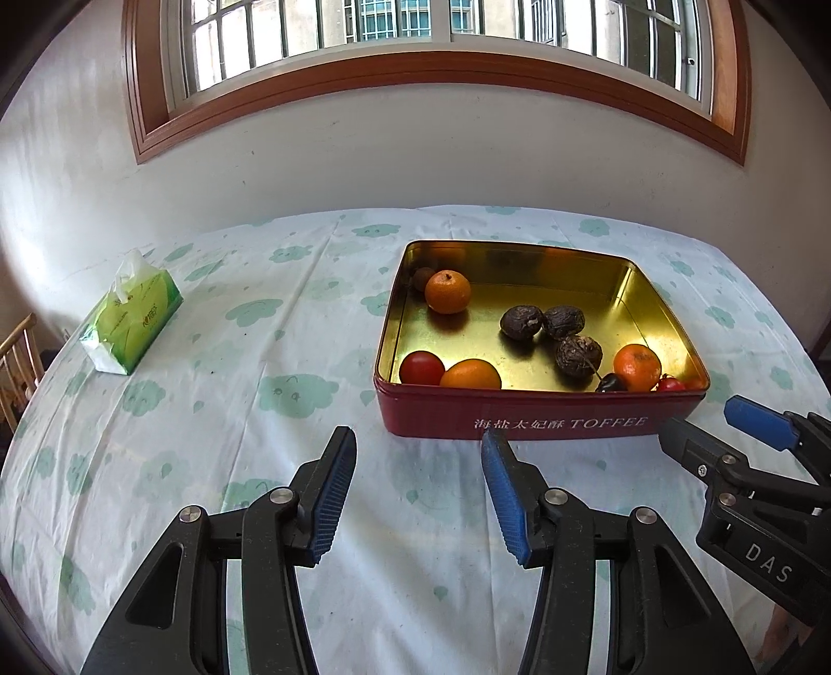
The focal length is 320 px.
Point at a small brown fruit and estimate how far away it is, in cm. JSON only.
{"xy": [520, 322], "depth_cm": 24.8}
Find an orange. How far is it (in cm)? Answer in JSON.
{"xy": [448, 289], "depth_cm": 26.9}
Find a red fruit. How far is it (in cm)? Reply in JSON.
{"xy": [419, 366], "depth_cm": 21.1}
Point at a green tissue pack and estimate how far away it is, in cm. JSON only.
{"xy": [148, 301], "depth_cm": 27.4}
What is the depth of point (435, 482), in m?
0.180
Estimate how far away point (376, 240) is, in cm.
40.8
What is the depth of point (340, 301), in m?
0.311
